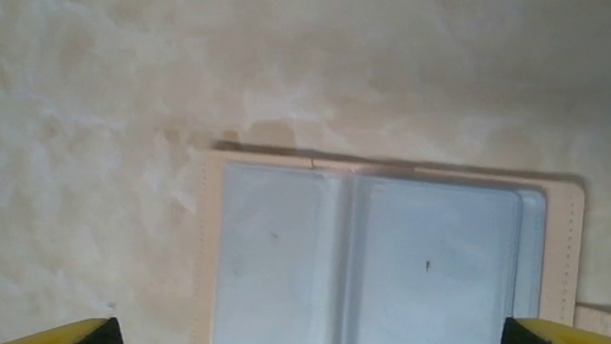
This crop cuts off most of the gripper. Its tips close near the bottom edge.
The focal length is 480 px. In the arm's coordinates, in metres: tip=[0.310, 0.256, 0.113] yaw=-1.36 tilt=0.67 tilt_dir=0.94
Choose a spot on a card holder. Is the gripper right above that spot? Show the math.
Card holder: at (370, 290)
Where the gripper would land: (433, 262)
Error right in the picture ≈ -0.025 m
Error up in the picture ≈ -0.013 m
Picture right, in the arm's axes = (cos(yaw), sin(yaw)) = (cos(-1.36), sin(-1.36)) = (0.209, -0.978)
Picture up, in the arm's axes = (-sin(yaw), cos(yaw)) = (0.978, 0.209)
Move = error right × picture right + error up × picture up = -0.025 × (0.209, -0.978) + (-0.013) × (0.978, 0.209) = (-0.018, 0.022) m
New position = tip + move = (0.310, 0.256) + (-0.018, 0.022) = (0.292, 0.278) m
Distance to move = √((-0.018)² + 0.022²) = 0.028 m
Lined up (within 0.02 m)? 0.028 ≥ 0.02, so no
